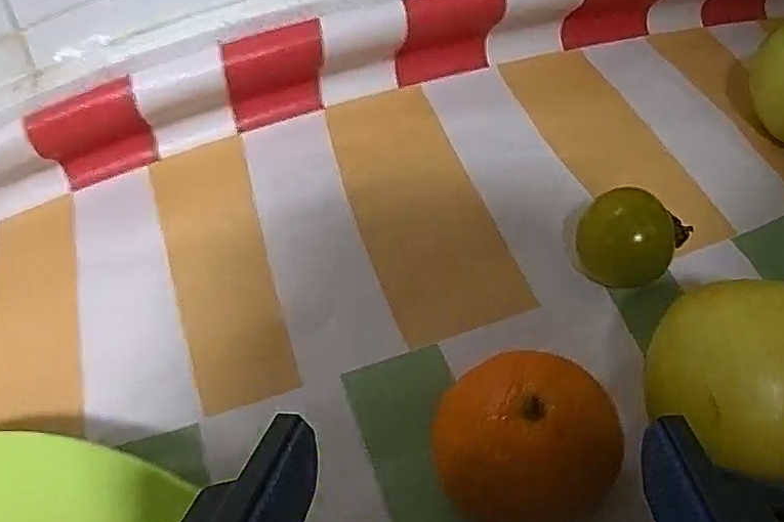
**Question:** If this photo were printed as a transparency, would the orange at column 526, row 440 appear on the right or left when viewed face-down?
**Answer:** left

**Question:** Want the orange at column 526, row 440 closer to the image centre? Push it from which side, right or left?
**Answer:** right

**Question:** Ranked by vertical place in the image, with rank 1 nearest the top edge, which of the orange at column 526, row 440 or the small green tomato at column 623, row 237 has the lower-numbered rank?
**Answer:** the small green tomato

